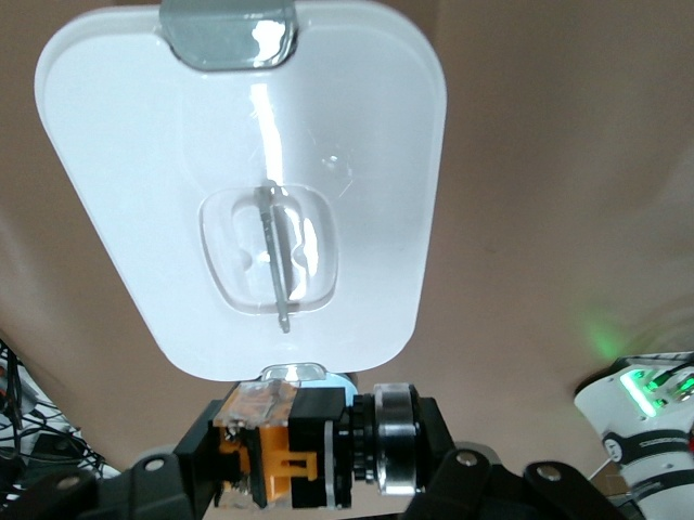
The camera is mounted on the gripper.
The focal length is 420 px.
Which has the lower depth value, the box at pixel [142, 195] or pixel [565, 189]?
The box at pixel [142, 195]
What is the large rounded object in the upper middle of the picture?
It looks like a white plastic container or its lid, with grey clips.
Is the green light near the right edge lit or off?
Lit
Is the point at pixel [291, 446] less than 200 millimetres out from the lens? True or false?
True
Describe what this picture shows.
A white plastic container or lid with grey clips sits on a brown surface above a black and orange gripper, with tangled cables at the left and part of a white robot at the right.
